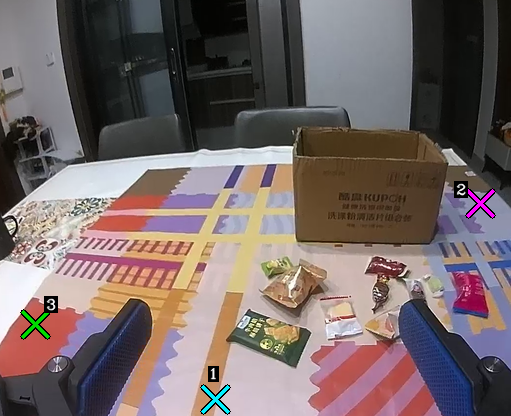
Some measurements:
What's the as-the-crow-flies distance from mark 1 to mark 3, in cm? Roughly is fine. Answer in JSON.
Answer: {"estimate_cm": 34}
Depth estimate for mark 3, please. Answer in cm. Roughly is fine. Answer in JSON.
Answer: {"estimate_cm": 37}
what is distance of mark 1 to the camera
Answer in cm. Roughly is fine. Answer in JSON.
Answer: {"estimate_cm": 27}
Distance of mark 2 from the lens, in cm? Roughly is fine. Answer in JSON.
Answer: {"estimate_cm": 53}
